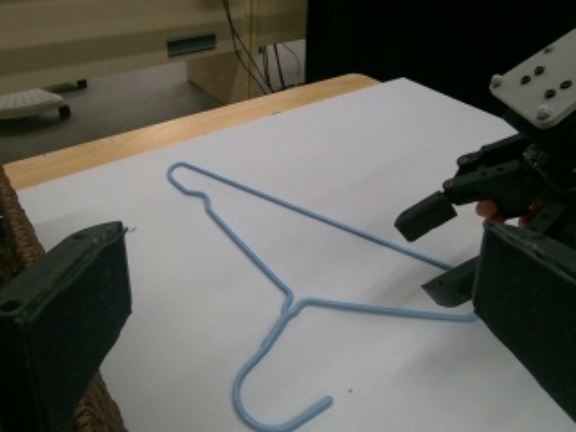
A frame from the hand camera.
The depth at the point at [60, 132] is 155.6 cm.
The real-world distance between the point at [342, 213] and the point at [206, 339] is approximately 18.5 cm.
The range from the camera to the point at [326, 332] is 28.3 cm.
In camera coordinates, the point at [215, 211] has a depth of 37.5 cm.
Along the camera's viewing axis, the point at [513, 155] is 26.7 cm out.
The point at [206, 339] is at a depth of 26.8 cm.
